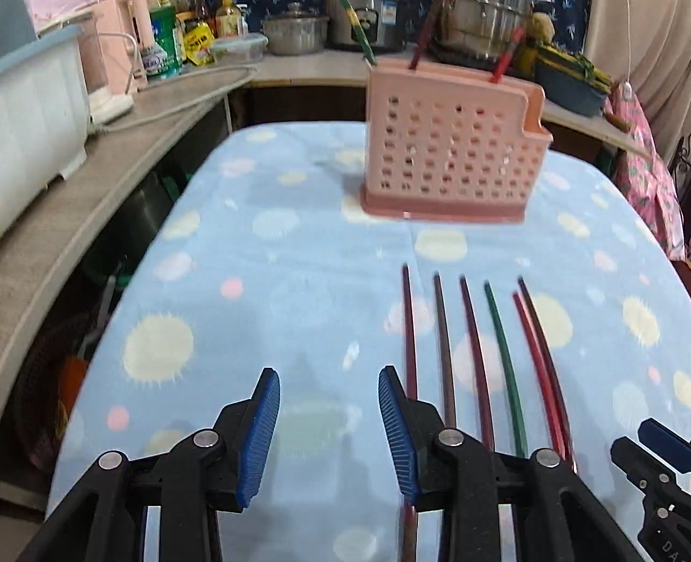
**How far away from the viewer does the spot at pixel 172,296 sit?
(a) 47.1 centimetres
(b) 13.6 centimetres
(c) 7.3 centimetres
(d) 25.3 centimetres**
d

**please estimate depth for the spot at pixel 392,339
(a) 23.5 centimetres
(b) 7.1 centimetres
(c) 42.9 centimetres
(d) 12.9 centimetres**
a

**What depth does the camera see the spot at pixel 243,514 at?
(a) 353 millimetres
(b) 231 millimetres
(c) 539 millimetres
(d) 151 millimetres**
d

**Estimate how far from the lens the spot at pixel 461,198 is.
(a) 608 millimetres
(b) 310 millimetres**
b

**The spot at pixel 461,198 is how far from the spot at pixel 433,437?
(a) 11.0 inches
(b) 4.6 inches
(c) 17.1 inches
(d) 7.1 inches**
a

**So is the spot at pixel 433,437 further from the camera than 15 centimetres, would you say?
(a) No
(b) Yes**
a

